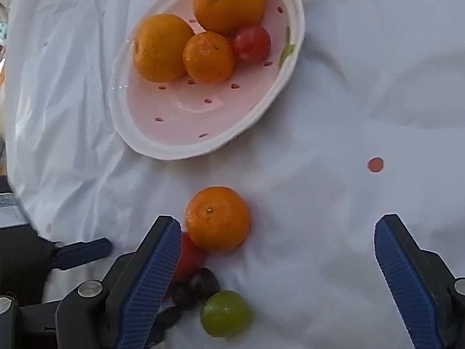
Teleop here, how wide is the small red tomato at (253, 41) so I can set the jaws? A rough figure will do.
3 centimetres
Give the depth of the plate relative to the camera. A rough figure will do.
28 centimetres
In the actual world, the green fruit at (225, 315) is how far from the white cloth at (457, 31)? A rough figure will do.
24 centimetres
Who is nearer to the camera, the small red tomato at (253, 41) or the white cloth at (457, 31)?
The white cloth
